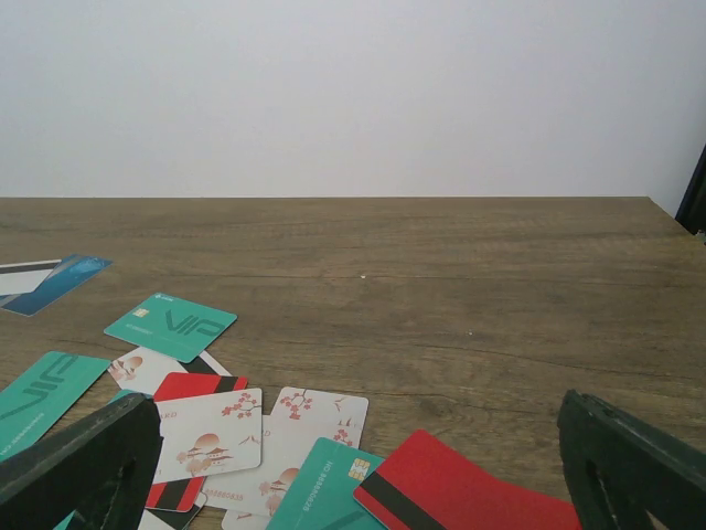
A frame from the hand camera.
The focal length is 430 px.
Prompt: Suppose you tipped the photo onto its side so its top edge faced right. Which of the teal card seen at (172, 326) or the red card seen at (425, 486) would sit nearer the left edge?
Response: the red card

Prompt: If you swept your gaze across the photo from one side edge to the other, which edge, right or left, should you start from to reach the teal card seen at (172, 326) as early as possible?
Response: left

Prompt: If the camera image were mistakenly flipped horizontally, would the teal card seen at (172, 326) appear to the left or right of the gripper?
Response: right

